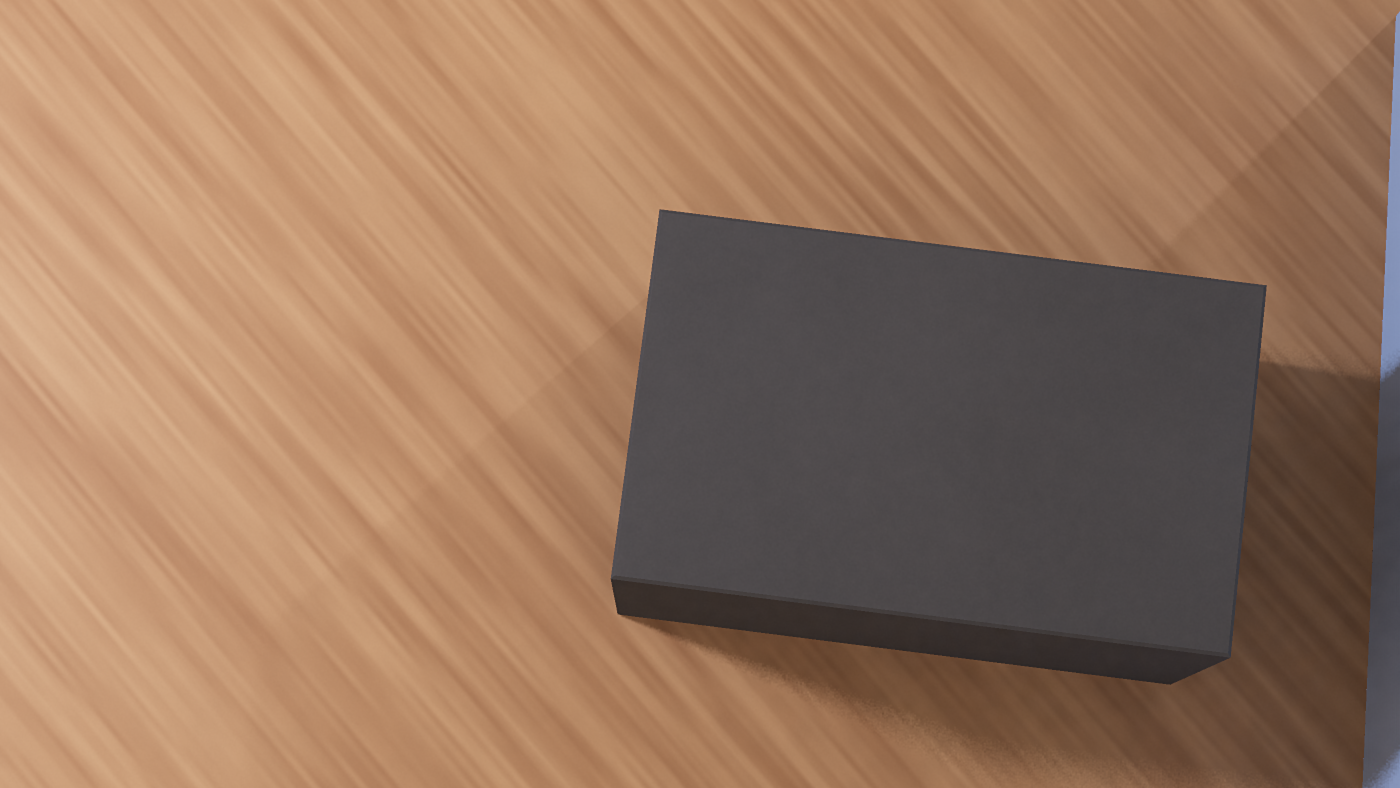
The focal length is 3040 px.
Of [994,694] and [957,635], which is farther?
[994,694]

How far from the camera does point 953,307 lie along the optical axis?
0.676 metres

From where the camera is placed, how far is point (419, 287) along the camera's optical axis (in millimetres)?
762

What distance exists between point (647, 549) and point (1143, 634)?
4.33 inches

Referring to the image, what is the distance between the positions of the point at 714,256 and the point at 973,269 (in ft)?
0.190

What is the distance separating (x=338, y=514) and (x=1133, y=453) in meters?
0.203

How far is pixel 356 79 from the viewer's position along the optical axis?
2.527 feet

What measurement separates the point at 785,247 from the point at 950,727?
0.139 metres

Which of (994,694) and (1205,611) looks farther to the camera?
(994,694)

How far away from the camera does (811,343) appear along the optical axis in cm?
67.5

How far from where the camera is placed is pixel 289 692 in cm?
74.4

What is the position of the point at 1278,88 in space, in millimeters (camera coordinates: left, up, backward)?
(-147, 78, -772)

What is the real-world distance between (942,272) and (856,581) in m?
0.072

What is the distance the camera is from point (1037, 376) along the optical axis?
26.53 inches

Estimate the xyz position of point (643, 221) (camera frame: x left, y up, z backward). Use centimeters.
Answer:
(1.4, 4.3, -76.5)

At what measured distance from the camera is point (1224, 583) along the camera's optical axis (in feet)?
2.187

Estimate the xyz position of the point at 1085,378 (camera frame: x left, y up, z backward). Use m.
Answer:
(-0.085, 0.003, -0.674)

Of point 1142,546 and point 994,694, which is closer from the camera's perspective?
point 1142,546

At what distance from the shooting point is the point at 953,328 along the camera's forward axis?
67.6 cm

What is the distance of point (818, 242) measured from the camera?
679 mm

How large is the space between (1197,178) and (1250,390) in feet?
0.356
